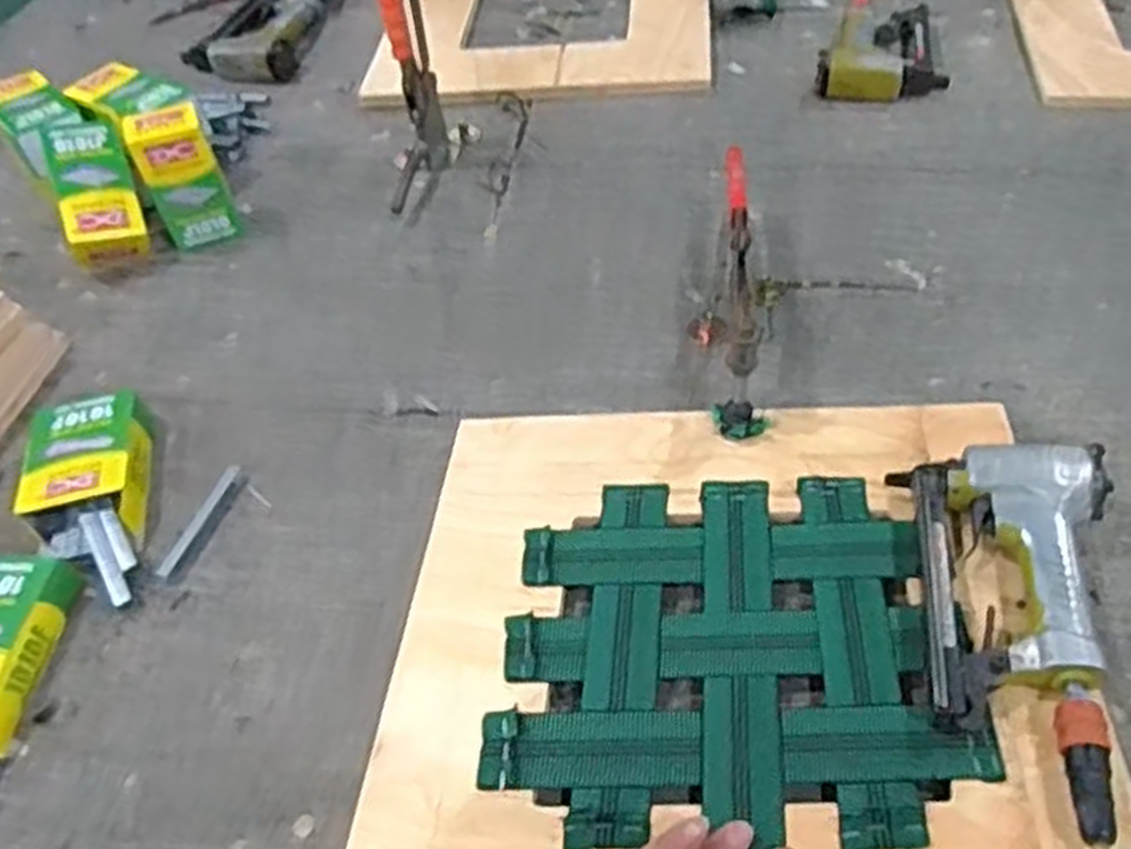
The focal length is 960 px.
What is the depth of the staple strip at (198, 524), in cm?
71.0
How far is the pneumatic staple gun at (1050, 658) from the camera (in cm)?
58.7
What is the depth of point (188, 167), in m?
0.899
